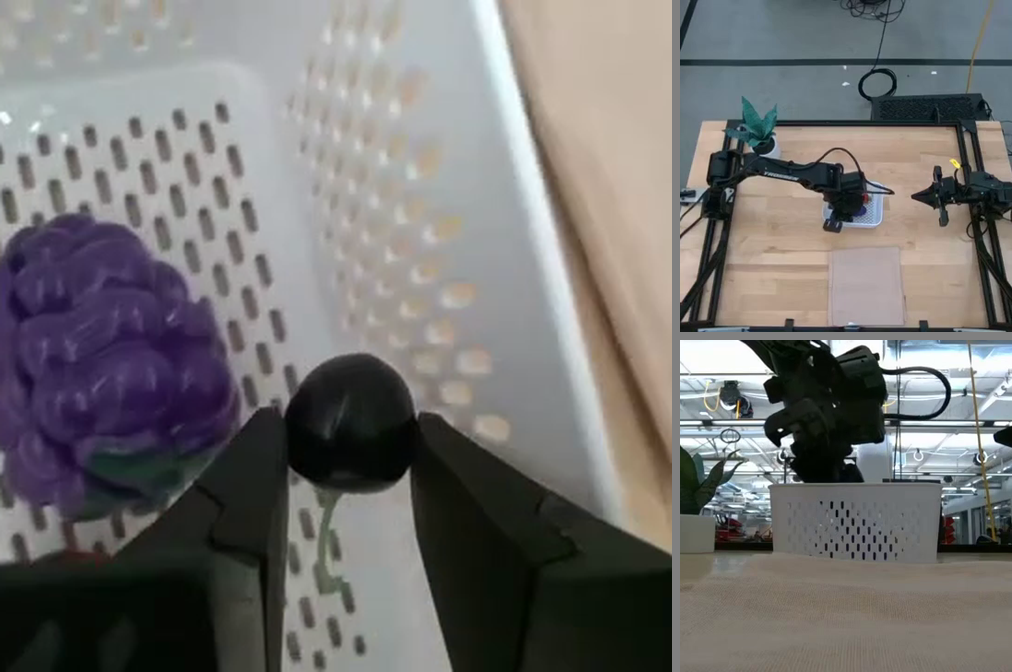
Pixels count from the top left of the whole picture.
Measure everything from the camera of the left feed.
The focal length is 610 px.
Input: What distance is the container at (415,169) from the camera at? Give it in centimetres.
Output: 9.7
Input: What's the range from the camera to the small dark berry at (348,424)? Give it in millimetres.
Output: 86
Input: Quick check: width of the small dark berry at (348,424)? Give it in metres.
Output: 0.019
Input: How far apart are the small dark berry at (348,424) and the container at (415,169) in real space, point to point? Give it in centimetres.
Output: 4.3
